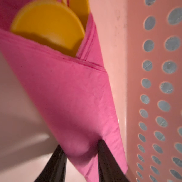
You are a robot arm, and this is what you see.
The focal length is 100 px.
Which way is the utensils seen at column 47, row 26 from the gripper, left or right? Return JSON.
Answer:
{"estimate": "left"}
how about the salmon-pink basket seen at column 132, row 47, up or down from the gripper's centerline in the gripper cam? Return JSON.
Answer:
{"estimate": "up"}
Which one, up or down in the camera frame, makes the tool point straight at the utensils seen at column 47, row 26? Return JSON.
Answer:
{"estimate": "up"}
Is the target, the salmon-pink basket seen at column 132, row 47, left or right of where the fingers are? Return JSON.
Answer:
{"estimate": "right"}
